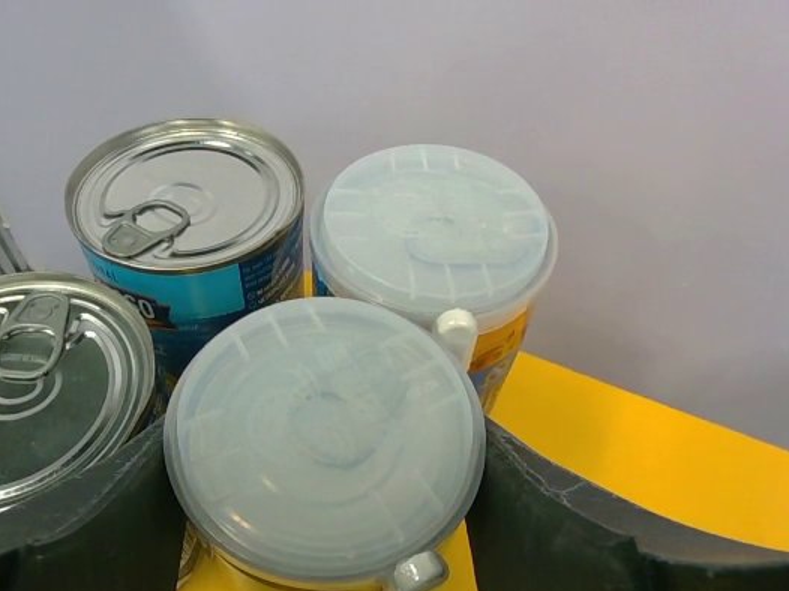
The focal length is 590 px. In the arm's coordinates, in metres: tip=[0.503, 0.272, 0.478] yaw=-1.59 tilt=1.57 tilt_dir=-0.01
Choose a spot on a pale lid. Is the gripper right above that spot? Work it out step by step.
Pale lid: pixel (326, 428)
Going straight down, the gripper lands at: (327, 427)
Gap right in the image ≈ -0.001 m
Gap up in the image ≈ -0.018 m
Image right, in the arm's axes = (cos(yaw), sin(yaw)) = (cos(-1.59), sin(-1.59)) = (-0.019, -1.000)
Image up, in the arm's axes = (-sin(yaw), cos(yaw)) = (1.000, -0.019)
Move = gap right · image right + gap up · image up = -0.001 · (-0.019, -1.000) + (-0.018) · (1.000, -0.019) = (-0.018, 0.001) m
New position = tip + move = (0.503, 0.272) + (-0.018, 0.001) = (0.485, 0.273) m
Length of the move = √((-0.018)² + 0.001²) = 0.018 m
Lined up (within 0.02 m)? 0.018 < 0.02, so yes
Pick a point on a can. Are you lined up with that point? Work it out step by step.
Can: pixel (426, 231)
Going straight down, the gripper lands at: (327, 427)
Gap right in the image ≈ 0.024 m
Gap up in the image ≈ 0.040 m
Image right, in the arm's axes = (cos(yaw), sin(yaw)) = (cos(-1.59), sin(-1.59)) = (-0.019, -1.000)
Image up, in the arm's axes = (-sin(yaw), cos(yaw)) = (1.000, -0.019)
Move = gap right · image right + gap up · image up = 0.024 · (-0.019, -1.000) + 0.040 · (1.000, -0.019) = (0.040, -0.025) m
New position = tip + move = (0.503, 0.272) + (0.040, -0.025) = (0.543, 0.247) m
Length of the move = √(0.040² + (-0.025)²) = 0.047 m
Lined up (within 0.02 m)? 0.047 ≥ 0.02, so no
